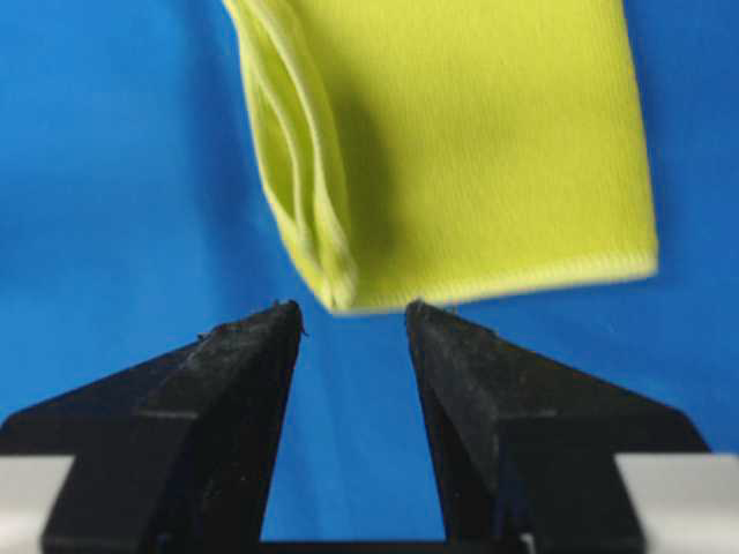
Tell me if the point at column 230, row 221 is beyond 10 cm from the camera.
Yes.
Tell me if the point at column 620, row 35 is beyond 44 cm from the camera.
No.
Tell me if the point at column 512, row 208 is beyond 20 cm from the camera.
Yes.
Tell me if the point at column 365, row 185 is beyond 65 cm from the camera.
No.
Tell me if the point at column 464, row 307 is beyond 20 cm from the camera.
Yes.
Tell me if the point at column 276, row 167 is beyond 16 cm from the camera.
Yes.
